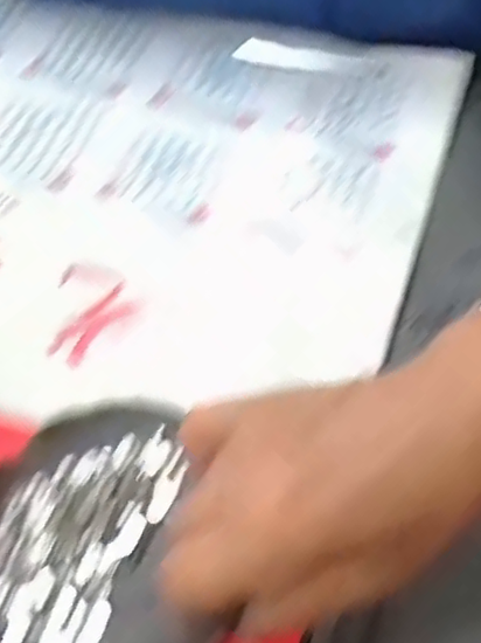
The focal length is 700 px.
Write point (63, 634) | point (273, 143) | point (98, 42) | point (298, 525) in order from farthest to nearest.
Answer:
1. point (98, 42)
2. point (273, 143)
3. point (63, 634)
4. point (298, 525)

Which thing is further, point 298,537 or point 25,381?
point 25,381

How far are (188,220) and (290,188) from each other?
57 mm

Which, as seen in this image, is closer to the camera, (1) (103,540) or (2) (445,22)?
(1) (103,540)

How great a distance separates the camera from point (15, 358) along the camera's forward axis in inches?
13.92

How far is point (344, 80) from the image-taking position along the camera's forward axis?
41.1 centimetres

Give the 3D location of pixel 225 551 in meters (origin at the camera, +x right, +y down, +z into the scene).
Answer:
(-0.003, 0.067, 0.208)

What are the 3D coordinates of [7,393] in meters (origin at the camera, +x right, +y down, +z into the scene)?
(-0.105, 0.033, 0.343)

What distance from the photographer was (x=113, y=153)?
0.409 metres

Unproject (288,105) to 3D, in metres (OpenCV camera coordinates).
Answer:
(0.030, -0.126, 0.410)

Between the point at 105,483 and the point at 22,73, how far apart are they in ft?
0.872

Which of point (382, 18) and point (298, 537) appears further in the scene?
point (382, 18)

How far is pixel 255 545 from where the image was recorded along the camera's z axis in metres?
0.206

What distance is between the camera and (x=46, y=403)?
33.7 cm

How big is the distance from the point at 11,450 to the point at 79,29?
0.266m

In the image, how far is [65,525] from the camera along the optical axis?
0.301 m

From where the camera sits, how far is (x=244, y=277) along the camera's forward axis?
1.174 ft

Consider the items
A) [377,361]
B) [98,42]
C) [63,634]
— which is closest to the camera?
[63,634]

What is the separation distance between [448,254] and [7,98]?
275 mm

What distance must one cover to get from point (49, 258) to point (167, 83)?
0.132m

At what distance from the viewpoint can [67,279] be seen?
37.2cm

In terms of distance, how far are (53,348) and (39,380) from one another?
0.018 meters

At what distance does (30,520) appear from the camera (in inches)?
12.02
